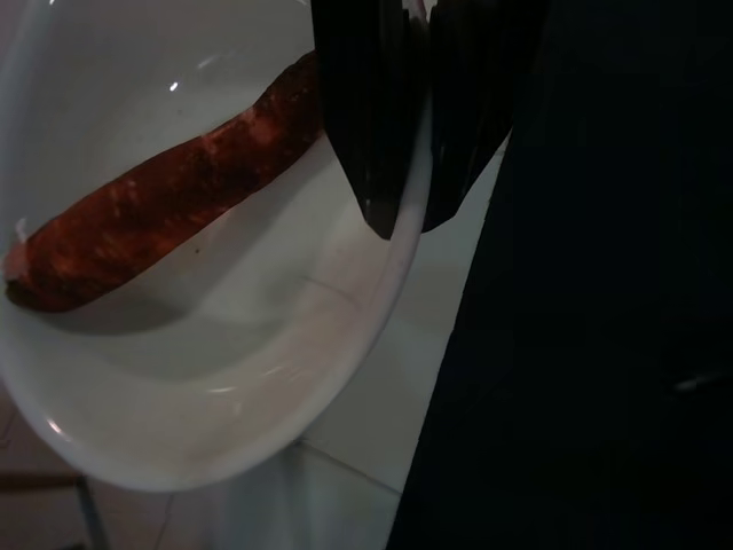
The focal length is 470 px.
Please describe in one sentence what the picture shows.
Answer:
The picture shows a long reddish-orange item lying in a glossy white oval bowl, with black gripper fingers at the bowl's rim and a dark surface to the right.
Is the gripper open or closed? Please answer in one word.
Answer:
Closed
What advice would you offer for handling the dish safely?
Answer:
Hold it securely by the rim and keep it level so that nothing slides out.
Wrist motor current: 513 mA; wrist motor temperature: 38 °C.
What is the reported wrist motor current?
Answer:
It is 513 mA.
Camera distance of the carrot at (159, 207) (cm)? Reply in plain English.
Answer:
Seen from the camera, the carrot at (159, 207) lies at a depth of 13.3 centimetres.
